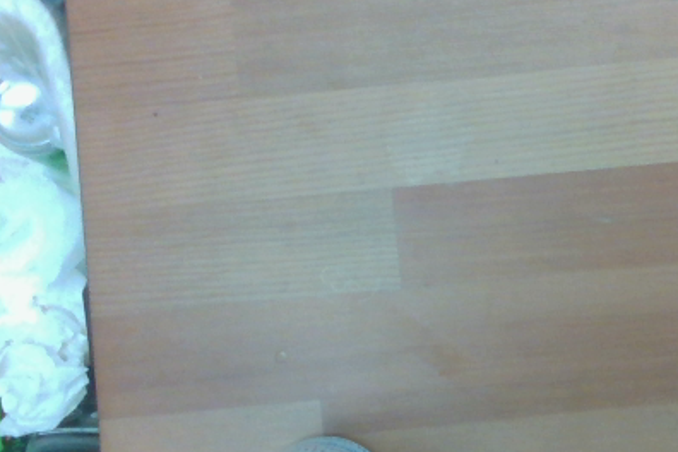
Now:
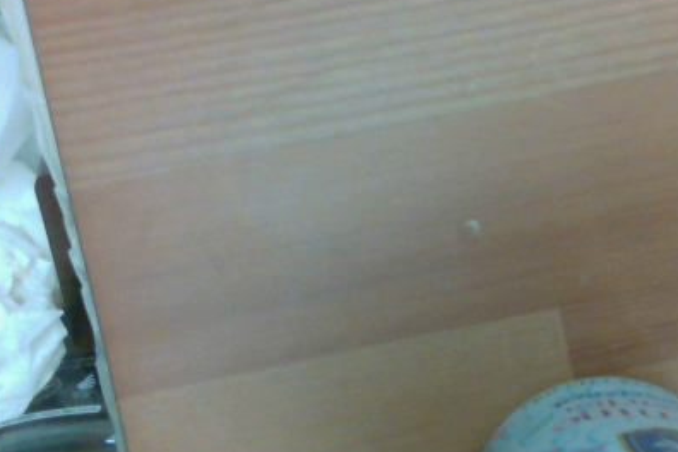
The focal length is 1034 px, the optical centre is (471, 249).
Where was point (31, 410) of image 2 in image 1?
[61, 426]
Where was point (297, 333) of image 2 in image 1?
[190, 397]
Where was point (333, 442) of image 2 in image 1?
out of view
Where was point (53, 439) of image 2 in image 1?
[71, 445]
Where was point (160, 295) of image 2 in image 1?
[126, 371]
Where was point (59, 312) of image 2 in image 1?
[85, 369]
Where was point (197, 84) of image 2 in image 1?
[158, 272]
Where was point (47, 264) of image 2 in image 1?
[83, 337]
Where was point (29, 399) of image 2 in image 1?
[60, 419]
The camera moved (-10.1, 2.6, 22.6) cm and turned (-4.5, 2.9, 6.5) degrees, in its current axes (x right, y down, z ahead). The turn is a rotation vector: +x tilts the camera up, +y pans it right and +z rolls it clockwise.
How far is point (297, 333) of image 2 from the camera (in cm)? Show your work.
In image 1: (190, 397)
Lens distortion: small
With the camera's turn undone = (190, 397) rotated by (4.5, -2.9, -6.5) degrees = (150, 350)
Shift in x = 150 - 297 = -147 px
Pixels from centre = 150 - 471 = -321 px
Depth = (focal length * move right - pixels from centre * move ahead) / shift = (1034 * (-10.1) - (-321) * 22.6) / (-147) = (-10443.4 - (-7254.6)) / (-147) = -3188.8 / (-147) = 21.7 cm
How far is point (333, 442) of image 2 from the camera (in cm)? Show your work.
In image 1: out of view, so can't triangulate
Estimated depth: about 22.1 cm
